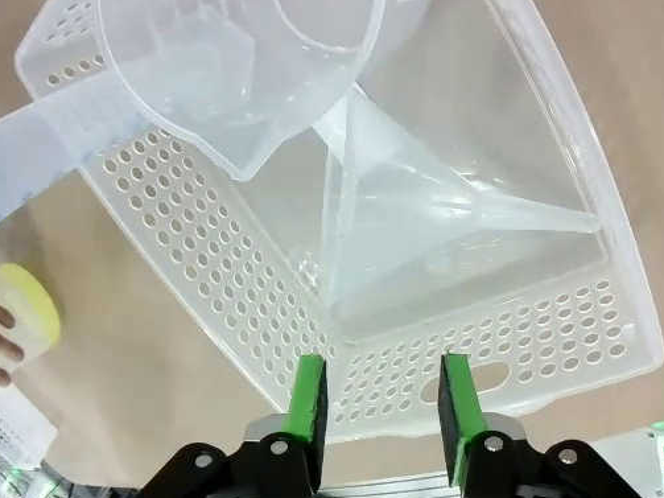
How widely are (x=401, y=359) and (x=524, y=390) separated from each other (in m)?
0.093

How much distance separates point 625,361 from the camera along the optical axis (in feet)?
0.603

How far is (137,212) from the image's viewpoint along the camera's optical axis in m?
0.237

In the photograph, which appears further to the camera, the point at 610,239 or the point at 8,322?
the point at 8,322

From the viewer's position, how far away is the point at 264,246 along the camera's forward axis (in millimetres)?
301

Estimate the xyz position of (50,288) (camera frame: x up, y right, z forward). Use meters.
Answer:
(-0.039, -0.290, 0.433)

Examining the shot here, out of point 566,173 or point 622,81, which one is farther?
point 566,173

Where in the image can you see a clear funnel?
(405, 218)

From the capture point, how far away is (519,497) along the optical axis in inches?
3.50

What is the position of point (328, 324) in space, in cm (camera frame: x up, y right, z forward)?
(-5.1, -0.3, 32.5)

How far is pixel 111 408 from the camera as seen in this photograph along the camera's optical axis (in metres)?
0.533

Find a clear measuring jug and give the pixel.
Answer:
(232, 41)

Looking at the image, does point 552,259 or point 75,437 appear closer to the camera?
point 552,259

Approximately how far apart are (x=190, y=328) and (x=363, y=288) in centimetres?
16.7

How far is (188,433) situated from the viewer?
495 mm

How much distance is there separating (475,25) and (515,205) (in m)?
0.097

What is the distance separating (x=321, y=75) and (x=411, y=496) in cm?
66.3

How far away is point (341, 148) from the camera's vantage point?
0.259 meters

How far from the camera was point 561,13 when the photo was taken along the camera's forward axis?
0.603ft
